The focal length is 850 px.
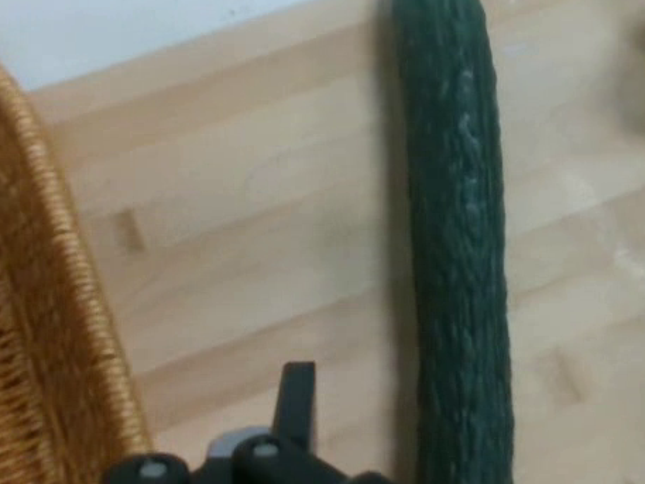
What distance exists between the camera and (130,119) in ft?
1.248

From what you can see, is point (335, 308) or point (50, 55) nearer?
point (335, 308)

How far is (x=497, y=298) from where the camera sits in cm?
31.1

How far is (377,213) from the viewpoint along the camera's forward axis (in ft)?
1.176

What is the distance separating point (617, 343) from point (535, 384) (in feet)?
0.121

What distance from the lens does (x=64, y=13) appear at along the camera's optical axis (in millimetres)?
404

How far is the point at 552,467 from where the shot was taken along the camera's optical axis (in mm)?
321

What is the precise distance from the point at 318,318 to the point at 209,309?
44 millimetres

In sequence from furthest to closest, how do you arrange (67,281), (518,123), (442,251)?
1. (518,123)
2. (442,251)
3. (67,281)

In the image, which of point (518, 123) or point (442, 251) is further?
point (518, 123)

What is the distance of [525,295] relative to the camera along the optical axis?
34.3 cm

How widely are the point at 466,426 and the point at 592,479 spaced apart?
0.203ft

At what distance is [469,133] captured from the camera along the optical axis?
32.7 centimetres

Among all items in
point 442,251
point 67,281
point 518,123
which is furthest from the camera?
point 518,123

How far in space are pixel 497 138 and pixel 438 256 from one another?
0.057m

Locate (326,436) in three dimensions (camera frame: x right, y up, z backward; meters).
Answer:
(0.002, -0.075, -0.329)

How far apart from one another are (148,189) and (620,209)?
199 mm

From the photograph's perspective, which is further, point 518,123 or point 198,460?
point 518,123

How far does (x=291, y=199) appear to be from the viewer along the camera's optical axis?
0.363 meters

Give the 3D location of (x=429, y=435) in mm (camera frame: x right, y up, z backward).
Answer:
(38, -68, -300)

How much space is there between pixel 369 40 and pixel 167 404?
0.183 metres

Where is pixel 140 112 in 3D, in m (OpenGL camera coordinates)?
(-0.080, 0.057, -0.381)

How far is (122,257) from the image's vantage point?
358mm
